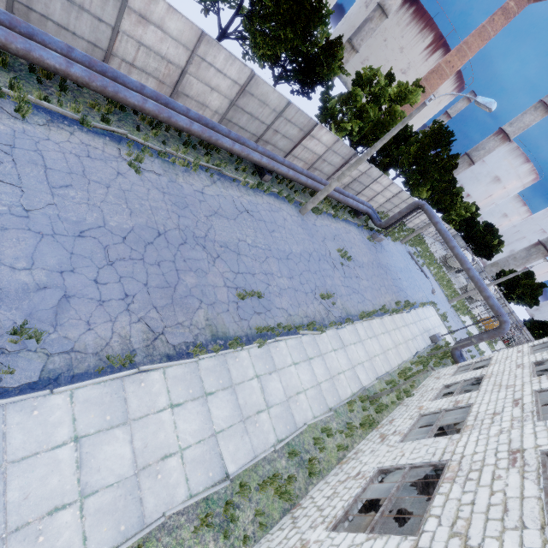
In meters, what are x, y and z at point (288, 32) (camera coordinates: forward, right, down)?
(13.00, 0.67, -11.44)

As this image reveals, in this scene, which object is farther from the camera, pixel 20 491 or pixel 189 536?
pixel 189 536

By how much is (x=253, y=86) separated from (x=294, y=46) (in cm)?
340

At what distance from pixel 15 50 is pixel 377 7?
9491 centimetres

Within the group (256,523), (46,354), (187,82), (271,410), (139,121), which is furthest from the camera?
(187,82)

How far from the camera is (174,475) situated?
621 cm

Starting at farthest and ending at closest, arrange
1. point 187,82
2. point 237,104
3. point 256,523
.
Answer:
point 237,104
point 187,82
point 256,523

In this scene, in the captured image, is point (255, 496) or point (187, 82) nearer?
point (255, 496)

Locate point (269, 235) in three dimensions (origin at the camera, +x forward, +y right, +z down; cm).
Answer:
(1418, -24, -202)

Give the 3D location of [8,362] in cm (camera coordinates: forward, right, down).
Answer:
(533, -515, 172)

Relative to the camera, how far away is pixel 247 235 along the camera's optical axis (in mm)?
12867

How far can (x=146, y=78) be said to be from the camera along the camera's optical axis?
12.5 metres

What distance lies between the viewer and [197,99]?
14.2 metres

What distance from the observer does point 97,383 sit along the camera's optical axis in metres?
6.13

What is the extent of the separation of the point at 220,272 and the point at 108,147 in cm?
599

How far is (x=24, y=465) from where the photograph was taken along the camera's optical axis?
4828 mm

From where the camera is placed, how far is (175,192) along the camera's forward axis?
11062 mm

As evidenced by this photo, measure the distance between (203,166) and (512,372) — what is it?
16897 millimetres

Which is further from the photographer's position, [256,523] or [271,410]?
[271,410]

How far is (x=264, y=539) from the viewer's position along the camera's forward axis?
6703 mm

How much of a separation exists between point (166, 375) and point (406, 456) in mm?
7283

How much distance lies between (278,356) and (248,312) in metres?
2.01

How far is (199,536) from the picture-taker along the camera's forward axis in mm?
5961
